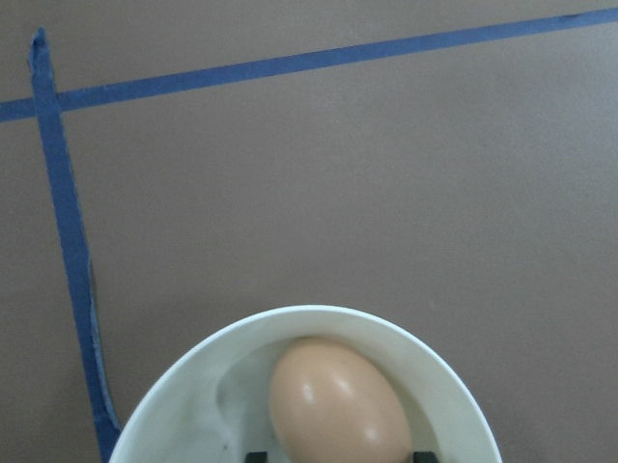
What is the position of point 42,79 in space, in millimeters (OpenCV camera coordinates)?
(-120, -70, 202)

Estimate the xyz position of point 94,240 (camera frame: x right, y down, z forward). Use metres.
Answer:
(-0.089, 0.003, 0.185)

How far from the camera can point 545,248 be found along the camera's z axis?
222 mm

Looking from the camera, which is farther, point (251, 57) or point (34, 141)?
point (251, 57)

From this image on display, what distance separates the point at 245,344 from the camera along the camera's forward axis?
0.543 feet

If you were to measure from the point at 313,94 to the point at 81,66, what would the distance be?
109 mm

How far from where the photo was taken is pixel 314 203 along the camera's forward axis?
20.7 cm

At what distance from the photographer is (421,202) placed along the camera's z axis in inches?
8.57

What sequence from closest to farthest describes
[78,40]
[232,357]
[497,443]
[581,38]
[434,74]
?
[232,357] < [497,443] < [78,40] < [434,74] < [581,38]

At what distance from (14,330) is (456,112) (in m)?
0.225

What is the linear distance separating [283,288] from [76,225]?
89 millimetres

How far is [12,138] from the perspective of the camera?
19.1 cm

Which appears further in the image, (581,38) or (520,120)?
(581,38)

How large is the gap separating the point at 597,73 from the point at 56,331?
0.313 m

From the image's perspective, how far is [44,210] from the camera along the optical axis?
0.606 feet

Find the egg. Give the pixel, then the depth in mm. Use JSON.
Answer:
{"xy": [338, 405], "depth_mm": 146}

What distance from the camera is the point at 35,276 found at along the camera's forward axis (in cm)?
17.6

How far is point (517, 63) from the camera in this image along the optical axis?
256 mm
